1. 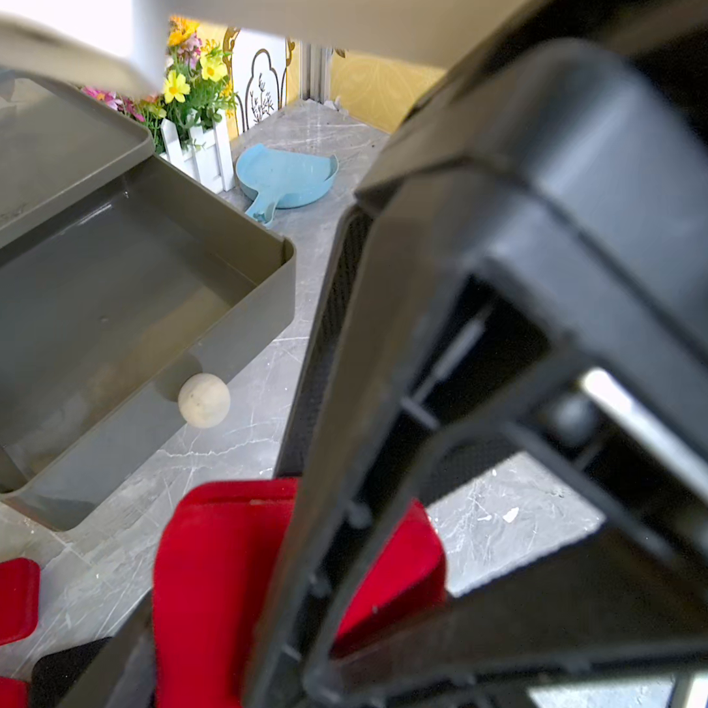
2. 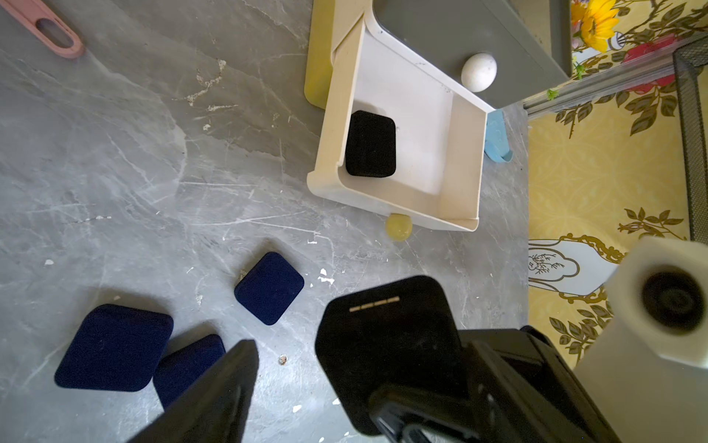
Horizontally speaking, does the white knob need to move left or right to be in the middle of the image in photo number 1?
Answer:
Right
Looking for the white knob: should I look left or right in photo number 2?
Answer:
Right
